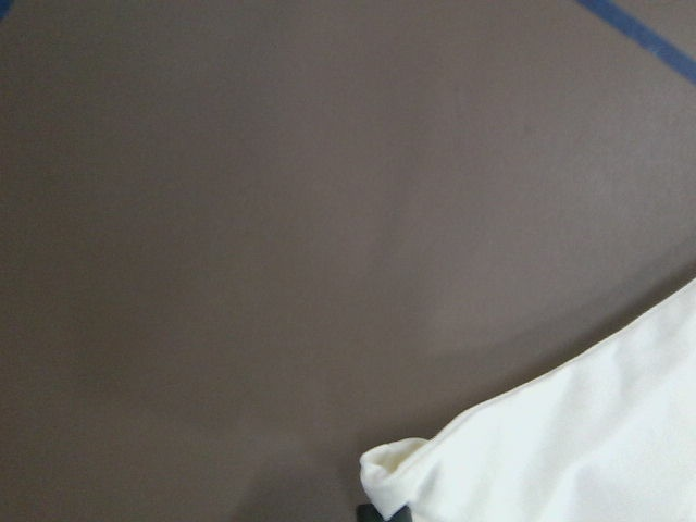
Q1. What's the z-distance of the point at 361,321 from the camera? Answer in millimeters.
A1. The point at 361,321 sits about 187 millimeters away.

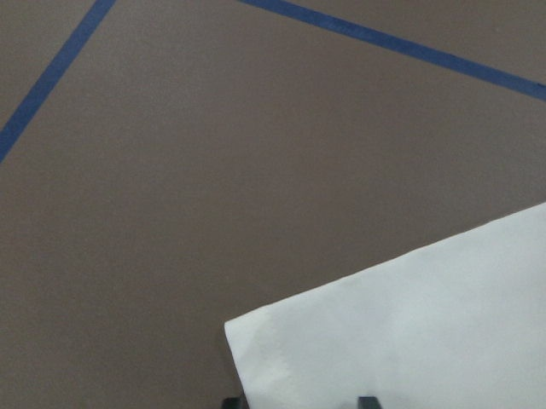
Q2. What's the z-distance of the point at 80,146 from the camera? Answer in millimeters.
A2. The point at 80,146 sits about 191 millimeters away.

